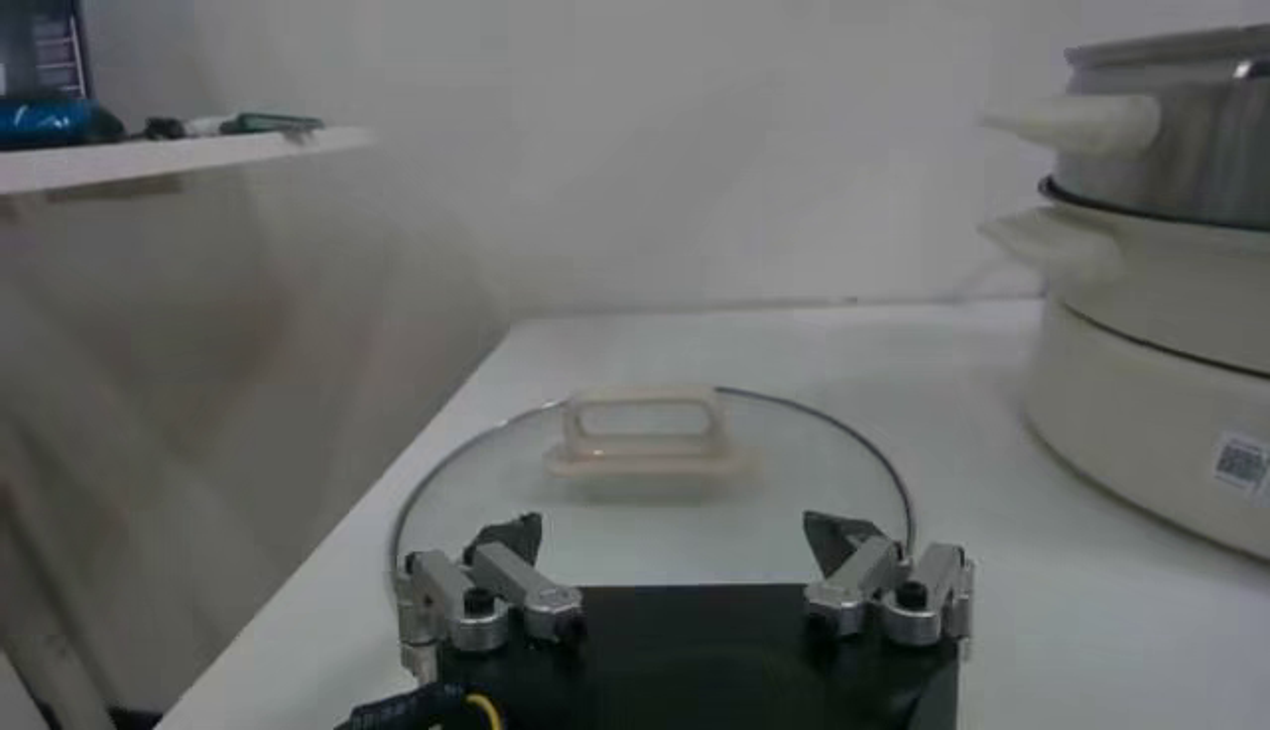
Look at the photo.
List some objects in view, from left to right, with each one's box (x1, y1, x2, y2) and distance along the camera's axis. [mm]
- clear glass lid: [389, 387, 915, 585]; 380 mm
- metal steamer pot: [978, 181, 1270, 375]; 276 mm
- white electric cooker: [980, 28, 1270, 557]; 301 mm
- metal steamer pot: [982, 26, 1270, 230]; 271 mm

